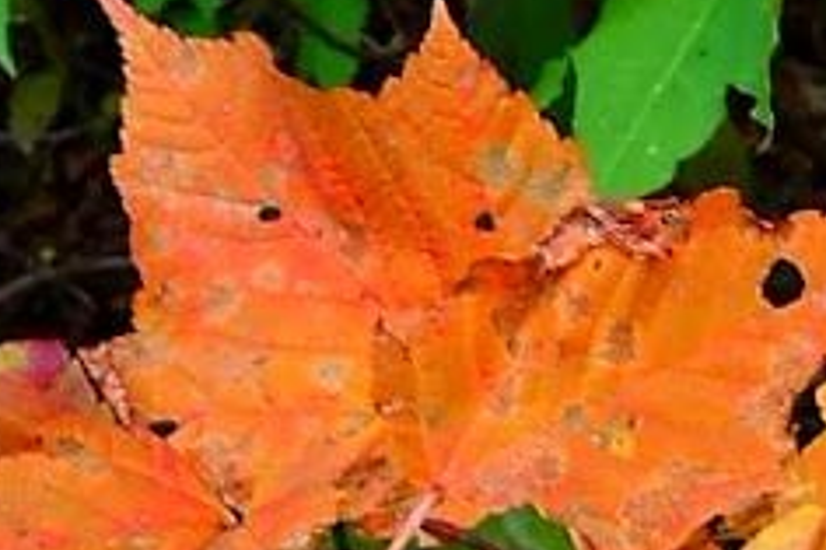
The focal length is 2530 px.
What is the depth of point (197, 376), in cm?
30.7
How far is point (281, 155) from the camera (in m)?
0.316
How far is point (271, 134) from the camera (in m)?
0.316
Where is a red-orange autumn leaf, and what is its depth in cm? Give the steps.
Pixel: (460, 303)
Edge pixels: (124, 197), (796, 394)
Apparent size = sqrt((796 - 124)^2 + (394 - 197)^2) = 700 px
Physical size ≈ 8.6 cm
Distance = focal length * physical size / apparent size = 2530 * 8.6 / 700 = 31.1 cm
